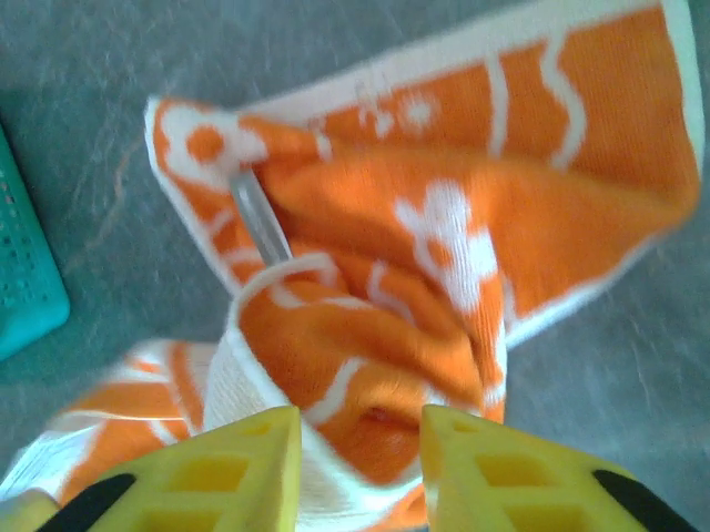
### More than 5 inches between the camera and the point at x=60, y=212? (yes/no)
yes

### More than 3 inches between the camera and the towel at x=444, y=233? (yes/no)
yes

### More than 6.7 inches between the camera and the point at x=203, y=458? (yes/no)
no

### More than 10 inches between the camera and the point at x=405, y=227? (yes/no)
no

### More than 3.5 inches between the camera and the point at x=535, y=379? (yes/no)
yes

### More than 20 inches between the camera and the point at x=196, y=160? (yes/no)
no

